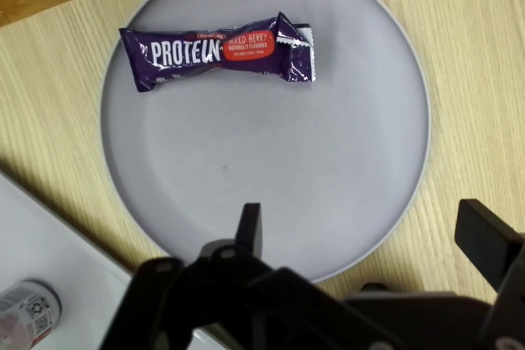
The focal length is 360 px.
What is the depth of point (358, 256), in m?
0.305
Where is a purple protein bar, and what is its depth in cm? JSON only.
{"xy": [213, 51], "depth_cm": 27.1}
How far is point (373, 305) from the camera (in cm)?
9.6
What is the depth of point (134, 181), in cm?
31.3
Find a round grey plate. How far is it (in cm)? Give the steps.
Pixel: (278, 139)
Opposite edges: (101, 141), (430, 141)
Size in the image = 430 - 101 = 329 px
Actual size ~ 26.8 cm
Depth = focal length * actual size / size in the image = 360 * 26.8 / 329 = 29.3 cm
